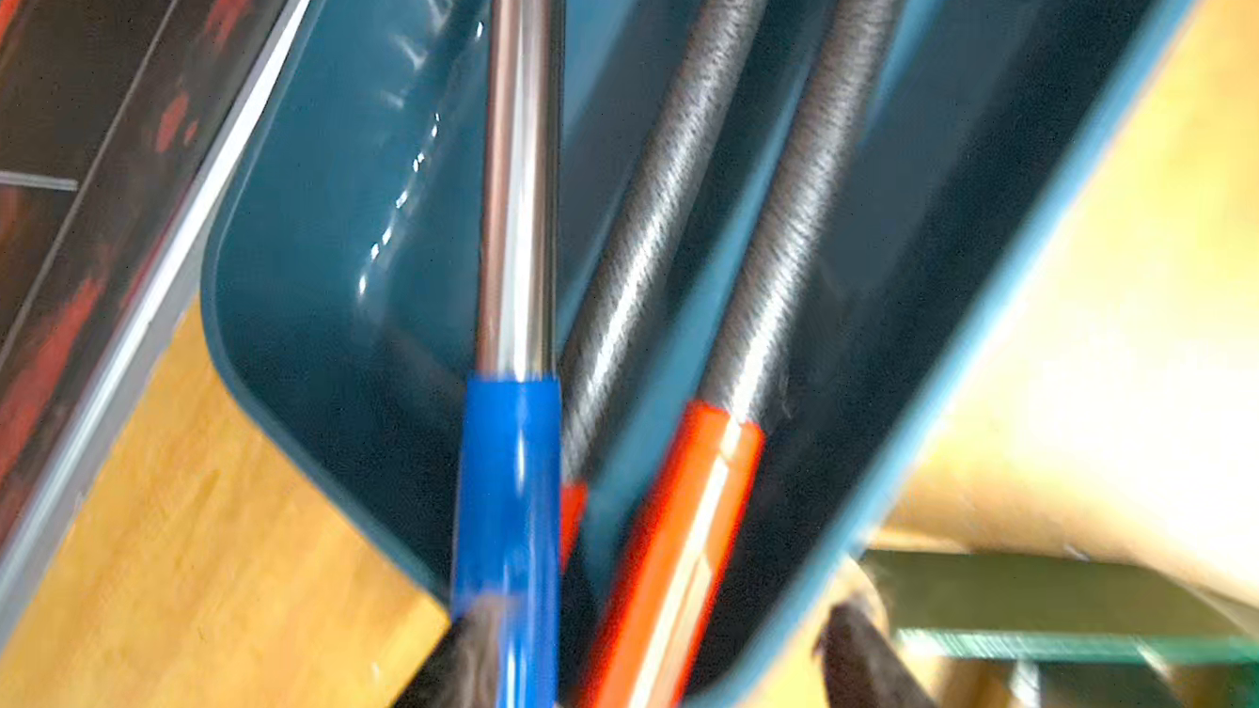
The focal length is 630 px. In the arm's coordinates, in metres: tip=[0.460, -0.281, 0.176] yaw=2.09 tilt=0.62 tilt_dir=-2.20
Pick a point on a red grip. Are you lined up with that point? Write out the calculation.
Red grip: pixel (659, 606)
Going straight down, the gripper lands at: (724, 497)
Offset right in the picture ≈ -0.018 m
Offset up in the picture ≈ -0.027 m
Picture right, in the arm's axes = (cos(yaw), sin(yaw)) = (cos(2.09), sin(2.09)) = (-0.496, 0.868)
Picture up, in the arm's axes = (-sin(yaw), cos(yaw)) = (-0.868, -0.496)
Move = offset right · picture right + offset up · picture up = -0.018 · (-0.496, 0.868) + (-0.027) · (-0.868, -0.496) = (0.032, -0.002) m
Goal = tip + move = (0.460, -0.281) + (0.032, -0.002) = (0.492, -0.283) m
Length of the move = √(0.032² + (-0.002)²) = 0.032 m
Lined up (within 0.02 m)? 0.032 ≥ 0.02, so no
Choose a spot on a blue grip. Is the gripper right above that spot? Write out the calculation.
Blue grip: pixel (509, 493)
Going straight down, the gripper lands at: (724, 497)
Offset right in the picture ≈ -0.048 m
Offset up in the picture ≈ 0.006 m
Picture right, in the arm's axes = (cos(yaw), sin(yaw)) = (cos(2.09), sin(2.09)) = (-0.496, 0.868)
Picture up, in the arm's axes = (-sin(yaw), cos(yaw)) = (-0.868, -0.496)
Move = offset right · picture right + offset up · picture up = -0.048 · (-0.496, 0.868) + 0.006 · (-0.868, -0.496) = (0.019, -0.045) m
Goal = tip + move = (0.460, -0.281) + (0.019, -0.045) = (0.479, -0.326) m
Length of the move = √(0.019² + (-0.045)²) = 0.049 m
Lined up (within 0.02 m)? 0.049 ≥ 0.02, so no
